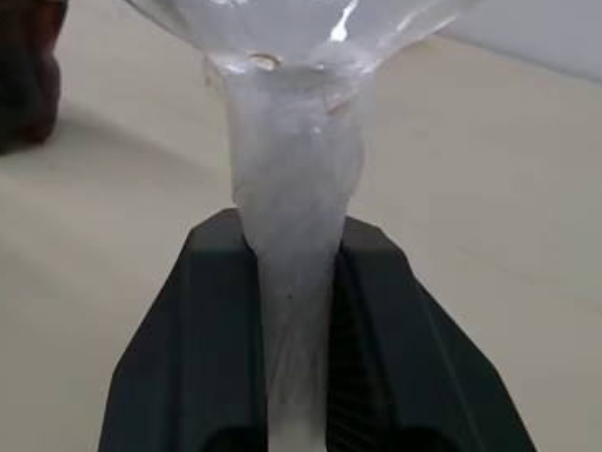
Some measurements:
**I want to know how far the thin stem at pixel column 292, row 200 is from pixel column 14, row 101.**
26.3 cm

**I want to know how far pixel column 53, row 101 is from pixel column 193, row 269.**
27.8 cm

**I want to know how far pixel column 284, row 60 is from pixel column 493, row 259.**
25.5 cm

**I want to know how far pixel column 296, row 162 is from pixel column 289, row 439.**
3.5 cm

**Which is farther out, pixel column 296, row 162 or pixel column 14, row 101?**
Pixel column 14, row 101

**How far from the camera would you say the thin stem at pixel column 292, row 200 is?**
7.4 cm

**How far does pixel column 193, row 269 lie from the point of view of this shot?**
7.1 cm

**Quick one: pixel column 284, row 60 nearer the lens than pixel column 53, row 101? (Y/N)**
Y

